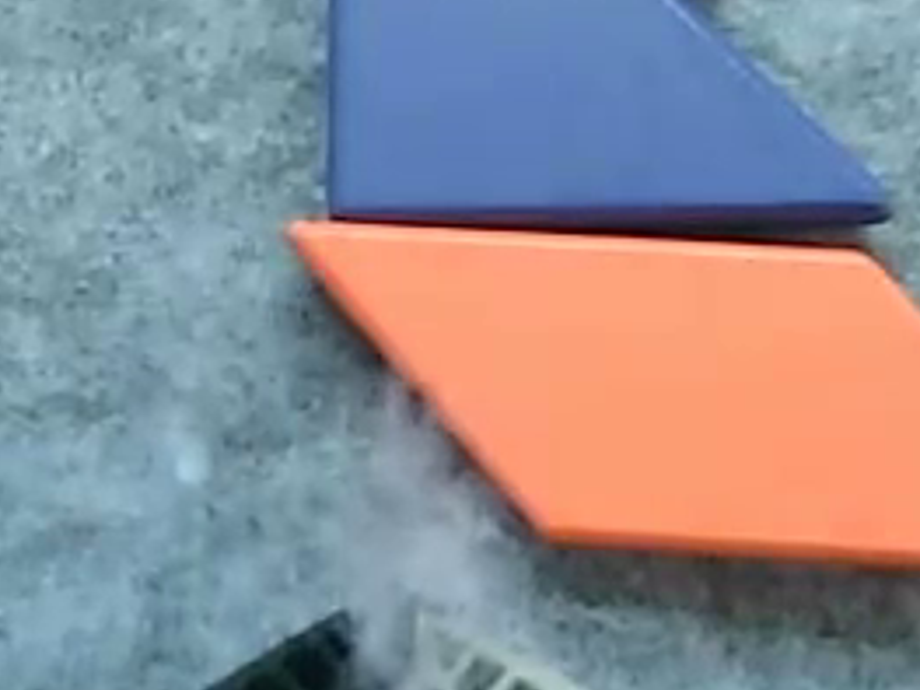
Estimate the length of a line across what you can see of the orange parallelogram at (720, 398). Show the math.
Actual size ≈ 2.5 cm
Opposite edges: (709, 555), (731, 244)
Apparent size = √((731 - 709)² + (555 - 244)²) = 312 px
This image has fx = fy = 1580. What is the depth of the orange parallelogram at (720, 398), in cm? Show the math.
Distance from the camera = focal length × actual size / apparent size = 1580 × 2.5 / 312 = 12.7 cm
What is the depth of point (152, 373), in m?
0.138
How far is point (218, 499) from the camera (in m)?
0.136
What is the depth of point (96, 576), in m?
0.136
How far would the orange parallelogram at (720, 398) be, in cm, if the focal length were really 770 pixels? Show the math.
Distance from the camera = focal length × actual size / apparent size = 770 × 2.5 / 312 = 6.2 cm
